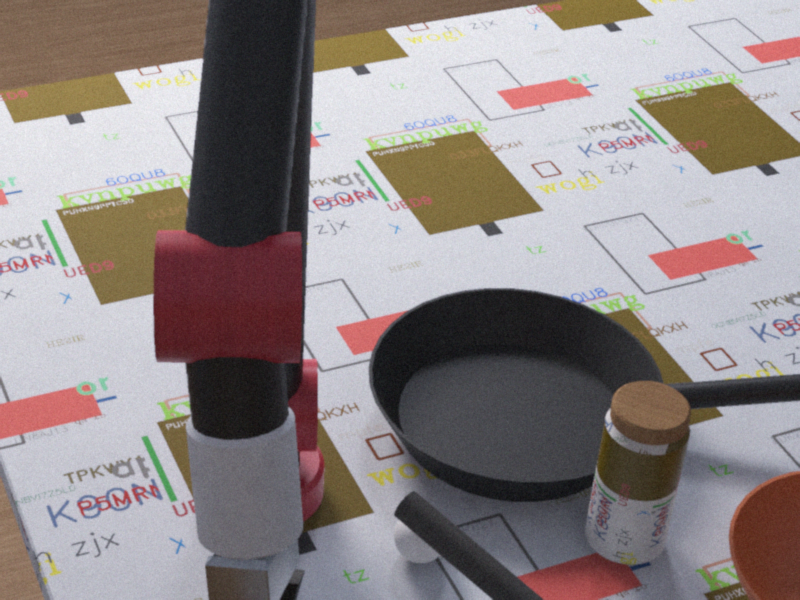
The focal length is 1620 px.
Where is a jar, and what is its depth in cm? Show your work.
Location: (638, 472)
Opposite edges: (620, 562), (656, 382)
Size in the image = √((656 − 620)² + (562 − 382)²) = 184 px
Actual size ≈ 14.2 cm
Depth = focal length × actual size / size in the image = 1620 × 14.2 / 184 = 125.0 cm
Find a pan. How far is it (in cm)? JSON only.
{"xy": [521, 389], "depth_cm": 135.9}
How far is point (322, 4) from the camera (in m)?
3.693
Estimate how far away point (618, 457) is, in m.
1.151
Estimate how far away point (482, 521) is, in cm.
123.9
